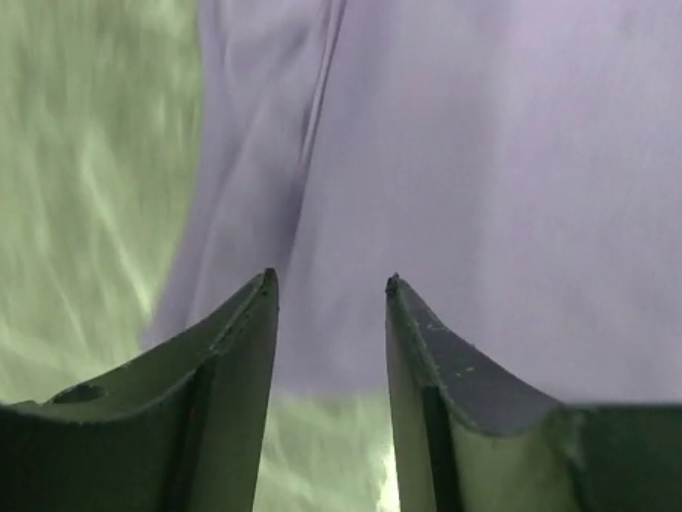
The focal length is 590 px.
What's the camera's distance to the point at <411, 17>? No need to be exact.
I'd estimate 252 millimeters.
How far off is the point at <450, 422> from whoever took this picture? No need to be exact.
About 65 millimeters from the camera.
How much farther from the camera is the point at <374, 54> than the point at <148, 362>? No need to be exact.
Estimated 160 millimeters.
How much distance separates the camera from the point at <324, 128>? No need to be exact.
The point at <324, 128> sits about 250 millimeters away.
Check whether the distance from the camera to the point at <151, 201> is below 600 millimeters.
yep
